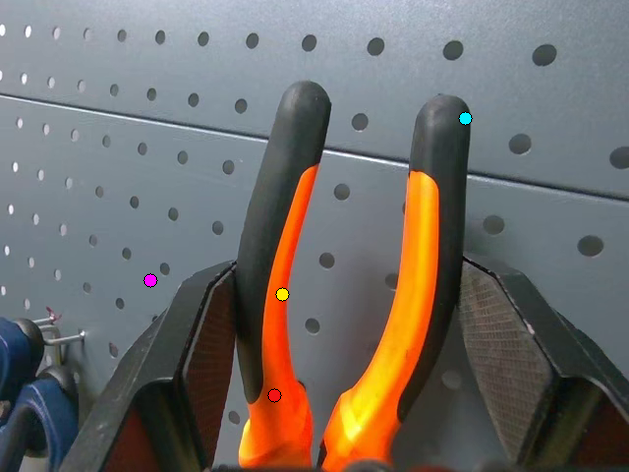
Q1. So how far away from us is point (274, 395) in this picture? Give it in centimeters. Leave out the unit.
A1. 8.8

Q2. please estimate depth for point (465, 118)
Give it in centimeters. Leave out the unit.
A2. 8.4

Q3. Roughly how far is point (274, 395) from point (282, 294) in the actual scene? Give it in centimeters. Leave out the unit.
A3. 2.4

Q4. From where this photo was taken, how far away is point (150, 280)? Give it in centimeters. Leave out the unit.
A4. 16.7

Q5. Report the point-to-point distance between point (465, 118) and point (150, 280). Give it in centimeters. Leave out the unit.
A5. 13.9

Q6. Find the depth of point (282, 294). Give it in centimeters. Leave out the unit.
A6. 8.6

